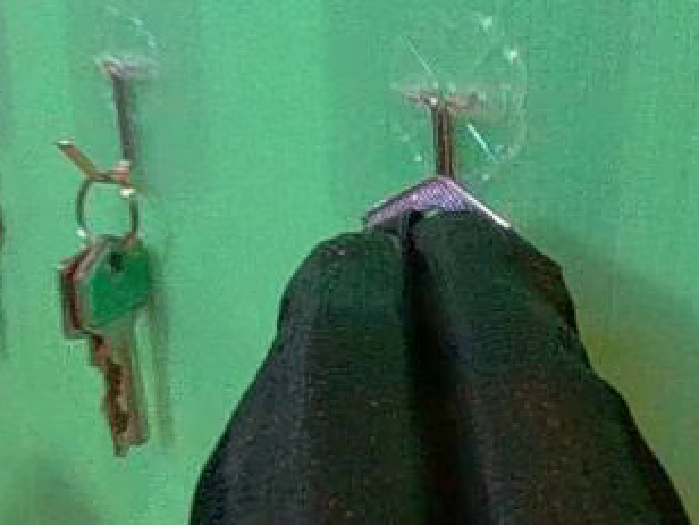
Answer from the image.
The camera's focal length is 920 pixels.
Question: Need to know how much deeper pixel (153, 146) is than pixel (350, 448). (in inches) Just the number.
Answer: 4.7

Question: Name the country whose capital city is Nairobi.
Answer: Nairobi is the capital of Kenya.

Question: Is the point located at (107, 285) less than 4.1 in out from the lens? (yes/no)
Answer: no

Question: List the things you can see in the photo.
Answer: Keys on a ring, a dark piece of fabric, and two hooks on a green surface.

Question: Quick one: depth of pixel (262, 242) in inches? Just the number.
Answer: 6.5

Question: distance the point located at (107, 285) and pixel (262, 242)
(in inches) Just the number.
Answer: 1.5

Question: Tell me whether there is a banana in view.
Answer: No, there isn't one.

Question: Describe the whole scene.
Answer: Two hooks are attached to a green surface, with clear material visible around their bases. Keys on a ring hang from the left hook, and a dark piece of fabric hangs from the right one. The fabric fills much of the lower part of the view.

